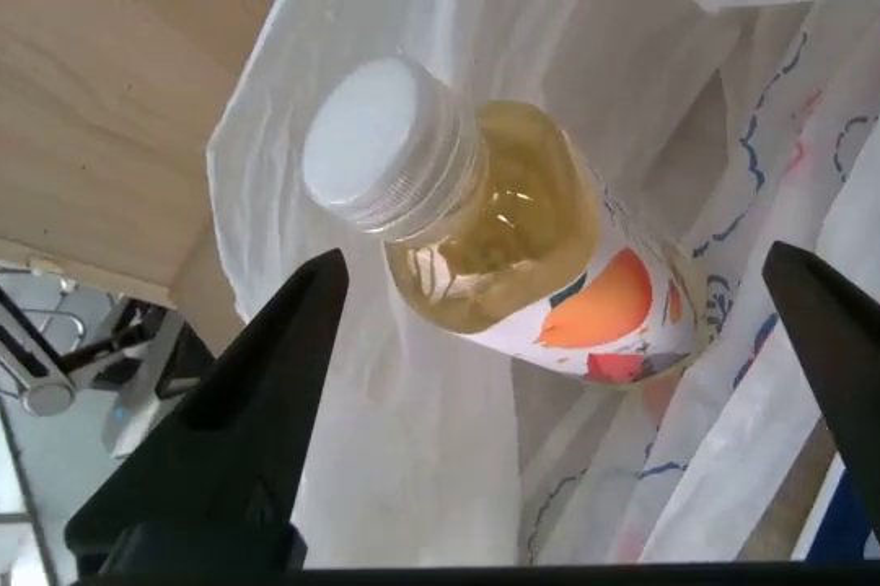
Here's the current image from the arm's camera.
Can I get the width of the bottle at (525, 266)?
[a] 3.6 inches
[b] 5.4 inches
[c] 2.4 inches
c
what depth is the bottle at (525, 266) at
[a] 5.6 inches
[b] 9.0 inches
a
Now find how far the white cap at (391, 148) is from the bottle at (525, 266).
[a] 1.0 inches
[b] 1.8 inches
[c] 0.5 inches
b
